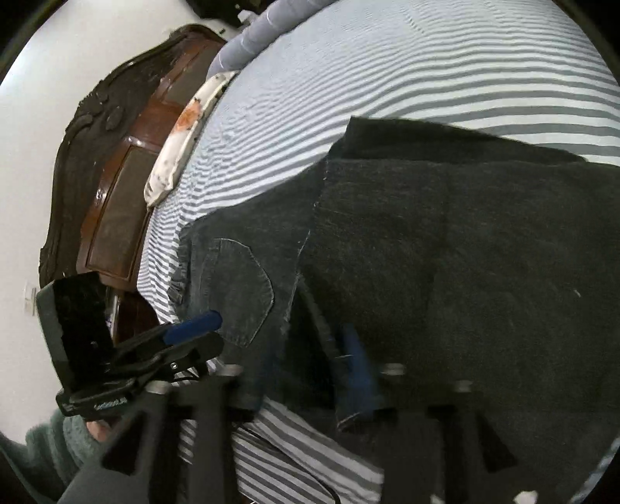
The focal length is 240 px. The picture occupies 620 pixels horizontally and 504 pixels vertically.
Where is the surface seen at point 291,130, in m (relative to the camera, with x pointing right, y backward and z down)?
(-0.020, -0.256, -0.160)

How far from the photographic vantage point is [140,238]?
0.94 metres

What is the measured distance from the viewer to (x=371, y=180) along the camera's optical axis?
0.476ft

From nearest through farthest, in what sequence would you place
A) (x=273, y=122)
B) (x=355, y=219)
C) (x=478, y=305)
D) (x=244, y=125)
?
(x=478, y=305)
(x=355, y=219)
(x=273, y=122)
(x=244, y=125)

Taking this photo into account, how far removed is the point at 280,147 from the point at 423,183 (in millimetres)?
194

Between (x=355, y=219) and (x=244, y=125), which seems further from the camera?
(x=244, y=125)

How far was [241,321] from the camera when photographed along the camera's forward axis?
219 mm

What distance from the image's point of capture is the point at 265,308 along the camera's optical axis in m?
0.20

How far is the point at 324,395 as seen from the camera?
13.0 cm

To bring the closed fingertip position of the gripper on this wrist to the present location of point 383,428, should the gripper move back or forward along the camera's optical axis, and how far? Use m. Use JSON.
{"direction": "back", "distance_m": 0.071}

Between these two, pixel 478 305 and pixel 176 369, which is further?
pixel 176 369

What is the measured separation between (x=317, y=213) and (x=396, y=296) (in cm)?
8.3

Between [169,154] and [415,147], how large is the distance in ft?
2.64

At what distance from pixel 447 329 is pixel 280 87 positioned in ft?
1.43

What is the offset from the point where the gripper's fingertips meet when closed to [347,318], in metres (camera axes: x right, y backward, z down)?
(0.021, -0.006, -0.005)

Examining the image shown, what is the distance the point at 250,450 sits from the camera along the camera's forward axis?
179 millimetres

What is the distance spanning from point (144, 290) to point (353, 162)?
2.469 feet

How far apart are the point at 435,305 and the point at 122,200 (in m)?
1.30

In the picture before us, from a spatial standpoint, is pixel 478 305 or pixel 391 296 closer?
pixel 478 305

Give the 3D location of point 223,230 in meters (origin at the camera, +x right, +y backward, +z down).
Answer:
(-0.107, -0.283, -0.041)

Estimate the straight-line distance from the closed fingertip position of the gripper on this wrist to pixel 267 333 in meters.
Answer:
0.07

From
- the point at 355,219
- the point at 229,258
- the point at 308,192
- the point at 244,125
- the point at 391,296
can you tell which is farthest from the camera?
the point at 244,125

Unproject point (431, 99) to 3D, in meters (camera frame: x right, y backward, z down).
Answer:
(0.094, -0.134, -0.126)

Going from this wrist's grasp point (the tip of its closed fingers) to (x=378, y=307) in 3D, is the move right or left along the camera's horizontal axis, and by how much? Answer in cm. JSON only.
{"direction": "right", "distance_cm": 3.7}

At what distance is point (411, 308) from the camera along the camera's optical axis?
0.375ft

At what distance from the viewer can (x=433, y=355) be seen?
102 mm

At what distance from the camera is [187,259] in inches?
13.73
